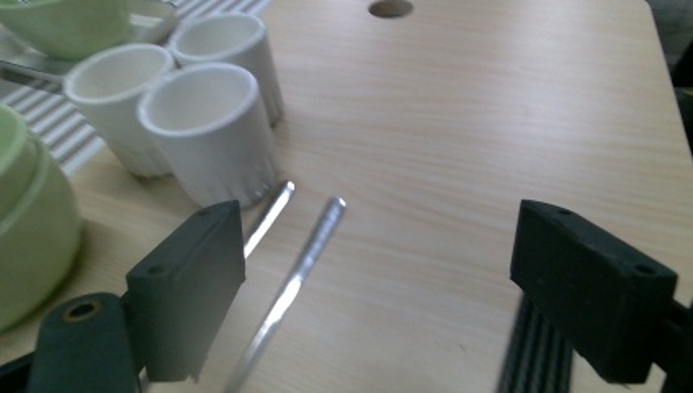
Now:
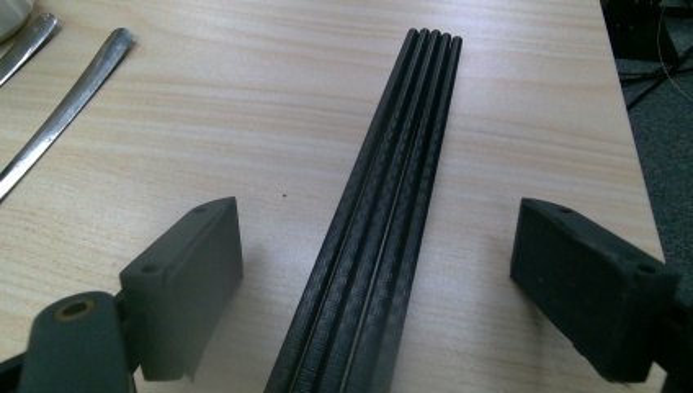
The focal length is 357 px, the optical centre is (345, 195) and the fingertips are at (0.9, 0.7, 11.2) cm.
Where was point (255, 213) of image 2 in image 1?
[444, 359]
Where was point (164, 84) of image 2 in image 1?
[368, 243]
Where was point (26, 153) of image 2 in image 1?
[285, 287]
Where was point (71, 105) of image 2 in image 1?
[308, 254]
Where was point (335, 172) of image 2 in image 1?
[497, 333]
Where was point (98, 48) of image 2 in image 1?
[321, 209]
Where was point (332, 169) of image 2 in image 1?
[492, 328]
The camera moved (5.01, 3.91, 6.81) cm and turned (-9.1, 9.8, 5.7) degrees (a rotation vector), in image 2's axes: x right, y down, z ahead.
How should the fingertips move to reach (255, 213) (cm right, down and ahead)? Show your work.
Match in image 1: (444, 359)
Lens distortion: small
With the camera's turn undone = (444, 359) rotated by (9.1, -9.8, -5.7) degrees = (389, 284)
Parallax in x = 389 - 255 = 134 px
Pixels from centre = 389 - 345 = 44 px
Depth = (focal length * move right - pixels from centre * move ahead) / parallax = (357 * 5.01 - 44 * 6.81) / 134 = (1788.57 - 299.64) / 134 = 1488.93 / 134 = 11.1 cm
Right of the camera = (x - centre x) * depth / focal length = (255 - 345) * 11.1 / 357 = -2.8 cm
Down from the camera = (y - centre y) * depth / focal length = (213 - 195) * 11.1 / 357 = 0.6 cm
Offset = (right, down, depth) - fingertips = (-2.8, 0.6, 11.1) - (0.9, 0.7, 11.2) = (-3.7, -0.1, -0.1) cm
If I closed now, would that point be between the fingertips? maybe
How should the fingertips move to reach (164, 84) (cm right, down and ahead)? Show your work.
Match in image 1: (368, 243)
Lens distortion: small
With the camera's turn undone = (368, 243) rotated by (9.1, -9.8, -5.7) degrees = (309, 187)
Parallax in x = 309 - 164 = 145 px
Pixels from centre = 309 - 345 = -36 px
Depth = (focal length * move right - pixels from centre * move ahead) / parallax = (357 * 5.01 - (-36) * 6.81) / 145 = (1788.57 - (-245.16)) / 145 = 2033.73 / 145 = 14.0 cm
Right of the camera = (x - centre x) * depth / focal length = (164 - 345) * 14.0 / 357 = -7.1 cm
Down from the camera = (y - centre y) * depth / focal length = (84 - 195) * 14.0 / 357 = -4.4 cm
Offset = (right, down, depth) - fingertips = (-7.1, -4.4, 14.0) - (0.9, 0.7, 11.2) = (-8.0, -5.1, 2.8) cm
If I closed now, would that point be between the fingertips? no
